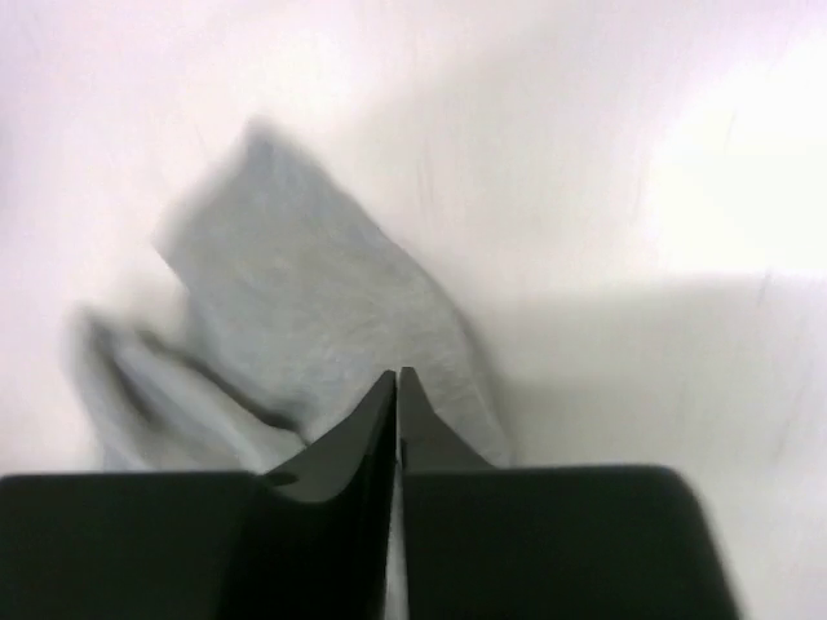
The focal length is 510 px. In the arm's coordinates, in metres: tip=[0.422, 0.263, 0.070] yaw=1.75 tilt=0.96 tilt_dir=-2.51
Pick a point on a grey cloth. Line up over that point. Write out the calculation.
Grey cloth: pixel (305, 304)
Where the gripper would land: (462, 363)
Error right in the picture ≈ -0.075 m
Error up in the picture ≈ 0.022 m
Picture right, in the arm's axes = (cos(yaw), sin(yaw)) = (cos(1.75), sin(1.75)) = (-0.178, 0.984)
Picture up, in the arm's axes = (-sin(yaw), cos(yaw)) = (-0.984, -0.178)
Move = error right · picture right + error up · picture up = -0.075 · (-0.178, 0.984) + 0.022 · (-0.984, -0.178) = (-0.008, -0.078) m
New position = tip + move = (0.422, 0.263) + (-0.008, -0.078) = (0.414, 0.185) m
Distance to move = √((-0.008)² + (-0.078)²) = 0.078 m
Already lined up (within 0.02 m)? 0.078 ≥ 0.02, so no
